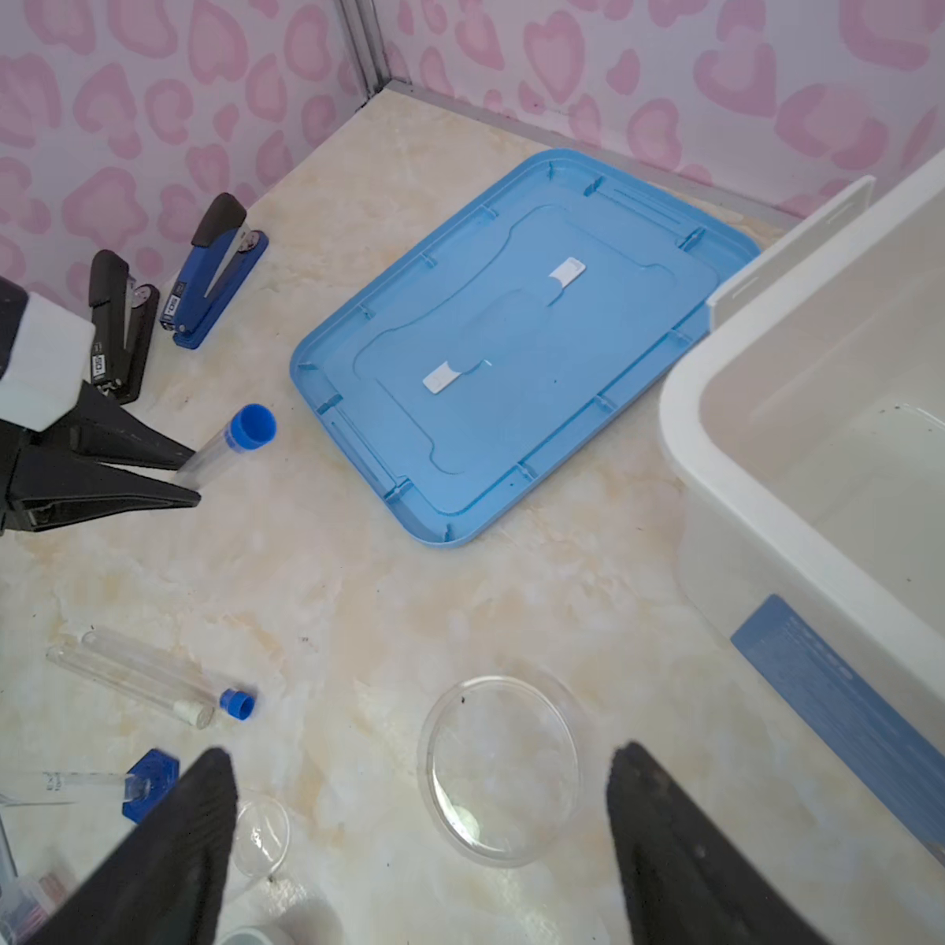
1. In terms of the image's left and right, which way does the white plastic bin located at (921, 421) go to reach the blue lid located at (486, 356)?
left
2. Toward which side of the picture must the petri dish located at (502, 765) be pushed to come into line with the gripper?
left
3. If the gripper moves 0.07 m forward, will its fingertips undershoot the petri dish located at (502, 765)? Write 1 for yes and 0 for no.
1
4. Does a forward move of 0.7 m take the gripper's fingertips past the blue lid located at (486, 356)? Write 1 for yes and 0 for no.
1
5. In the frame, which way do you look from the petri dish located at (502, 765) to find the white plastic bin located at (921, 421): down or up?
up
